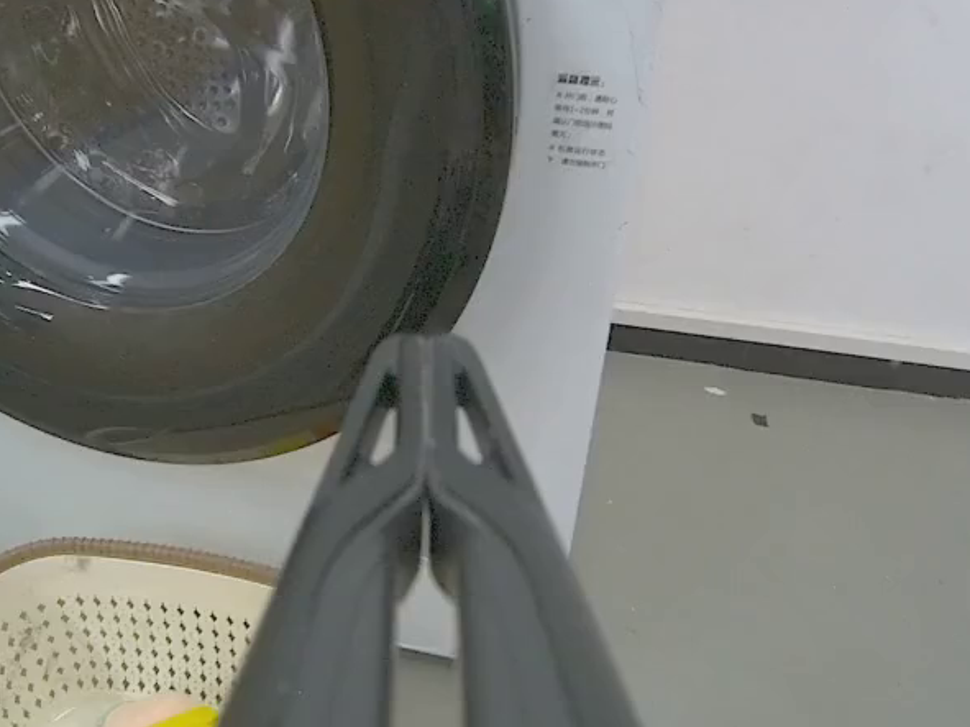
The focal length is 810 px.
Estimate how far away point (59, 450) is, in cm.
61.0
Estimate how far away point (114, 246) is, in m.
0.55
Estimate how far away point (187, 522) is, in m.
0.62
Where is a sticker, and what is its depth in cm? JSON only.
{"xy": [586, 104], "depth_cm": 38.7}
